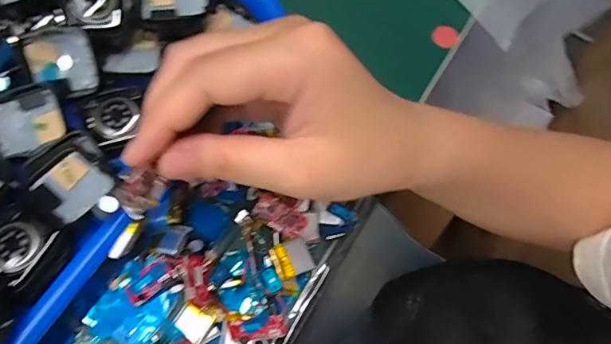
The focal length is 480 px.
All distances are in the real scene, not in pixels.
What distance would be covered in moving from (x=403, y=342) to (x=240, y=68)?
11.17 inches

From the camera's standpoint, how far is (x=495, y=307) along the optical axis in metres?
0.37

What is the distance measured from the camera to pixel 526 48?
819mm

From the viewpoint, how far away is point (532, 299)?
1.209 feet

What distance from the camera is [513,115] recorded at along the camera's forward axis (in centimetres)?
77.8

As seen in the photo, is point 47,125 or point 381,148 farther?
point 47,125

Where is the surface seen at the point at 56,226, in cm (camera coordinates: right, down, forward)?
(-12.3, 2.7, 22.0)

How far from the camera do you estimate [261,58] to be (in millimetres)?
171

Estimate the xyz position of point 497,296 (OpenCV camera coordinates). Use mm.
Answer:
(143, 97, 375)

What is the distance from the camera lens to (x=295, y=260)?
25.4 centimetres

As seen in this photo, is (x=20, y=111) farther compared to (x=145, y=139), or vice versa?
(x=20, y=111)

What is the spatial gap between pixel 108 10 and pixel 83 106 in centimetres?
5.5

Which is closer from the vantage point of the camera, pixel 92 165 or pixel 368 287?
pixel 92 165

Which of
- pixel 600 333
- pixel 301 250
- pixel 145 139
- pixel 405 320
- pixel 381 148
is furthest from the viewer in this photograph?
pixel 405 320

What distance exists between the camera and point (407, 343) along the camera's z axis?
0.37 m

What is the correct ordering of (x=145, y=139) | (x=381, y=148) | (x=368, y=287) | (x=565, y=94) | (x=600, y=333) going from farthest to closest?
1. (x=565, y=94)
2. (x=368, y=287)
3. (x=600, y=333)
4. (x=381, y=148)
5. (x=145, y=139)

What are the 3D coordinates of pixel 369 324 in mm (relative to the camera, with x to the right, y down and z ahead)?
(52, 130, 402)

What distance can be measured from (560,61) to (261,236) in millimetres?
718

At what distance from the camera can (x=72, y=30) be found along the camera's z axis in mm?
252

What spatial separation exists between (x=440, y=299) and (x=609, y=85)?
533 millimetres

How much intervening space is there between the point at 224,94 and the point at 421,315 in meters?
0.28

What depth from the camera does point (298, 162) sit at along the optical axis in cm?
18.8

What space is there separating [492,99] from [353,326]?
1.637ft
